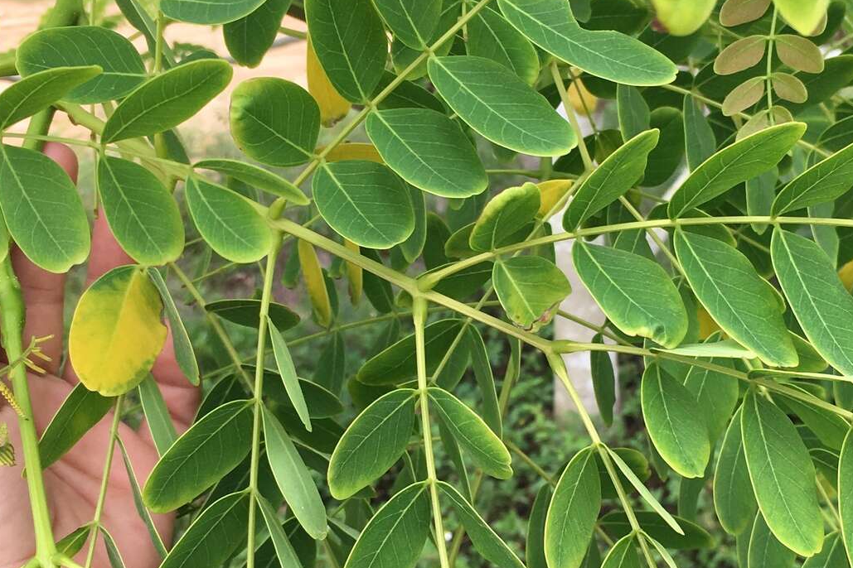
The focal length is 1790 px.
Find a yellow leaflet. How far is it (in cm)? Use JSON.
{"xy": [117, 332], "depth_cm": 48.3}
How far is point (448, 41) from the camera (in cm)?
47.2
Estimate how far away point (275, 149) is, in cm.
47.7
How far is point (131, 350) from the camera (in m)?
0.485
